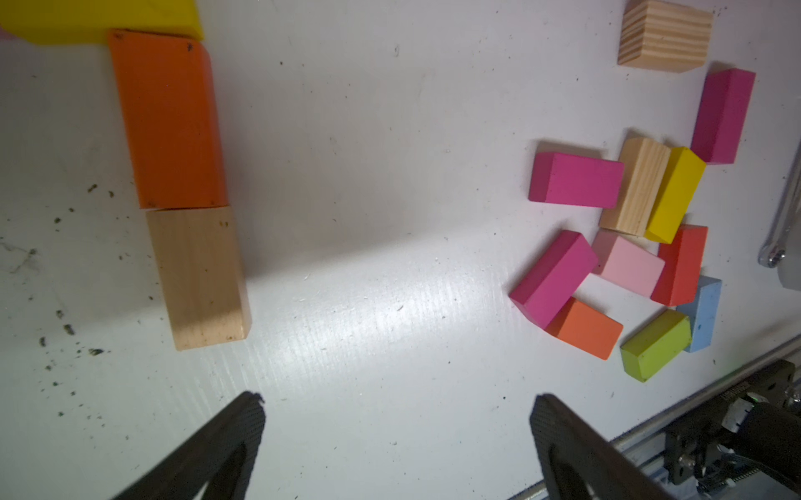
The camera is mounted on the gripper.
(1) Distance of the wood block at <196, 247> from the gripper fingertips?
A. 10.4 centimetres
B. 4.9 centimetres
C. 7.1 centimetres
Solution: A. 10.4 centimetres
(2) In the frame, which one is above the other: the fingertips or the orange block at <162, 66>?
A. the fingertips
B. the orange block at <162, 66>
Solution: B. the orange block at <162, 66>
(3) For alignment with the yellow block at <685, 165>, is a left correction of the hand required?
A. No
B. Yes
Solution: A. No
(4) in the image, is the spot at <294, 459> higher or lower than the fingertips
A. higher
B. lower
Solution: B. lower
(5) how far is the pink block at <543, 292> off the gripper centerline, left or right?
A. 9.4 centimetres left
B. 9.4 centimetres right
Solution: B. 9.4 centimetres right
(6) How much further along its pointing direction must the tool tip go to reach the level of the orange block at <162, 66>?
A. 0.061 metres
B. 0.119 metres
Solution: A. 0.061 metres
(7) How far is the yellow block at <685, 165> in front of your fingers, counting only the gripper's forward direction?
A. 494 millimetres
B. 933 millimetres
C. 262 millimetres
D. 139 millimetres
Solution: D. 139 millimetres
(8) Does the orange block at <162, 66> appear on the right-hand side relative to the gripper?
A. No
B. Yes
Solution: A. No
